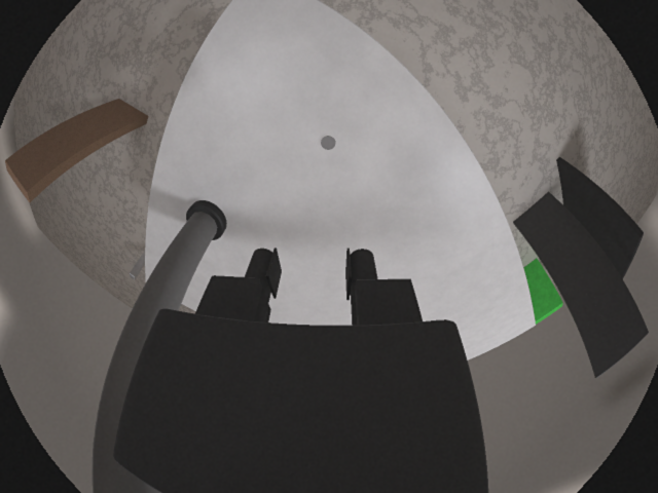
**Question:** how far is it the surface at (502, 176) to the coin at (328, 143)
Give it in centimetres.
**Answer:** Close to 140.6 cm.

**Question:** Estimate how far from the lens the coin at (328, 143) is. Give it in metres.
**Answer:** Approximately 0.295 m.

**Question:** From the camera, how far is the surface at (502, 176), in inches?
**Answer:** I'd estimate 41.7 in.

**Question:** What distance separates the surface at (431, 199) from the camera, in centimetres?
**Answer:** About 35.2 cm from the camera.

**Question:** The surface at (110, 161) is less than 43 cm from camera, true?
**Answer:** no

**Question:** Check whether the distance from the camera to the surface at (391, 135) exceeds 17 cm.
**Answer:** yes

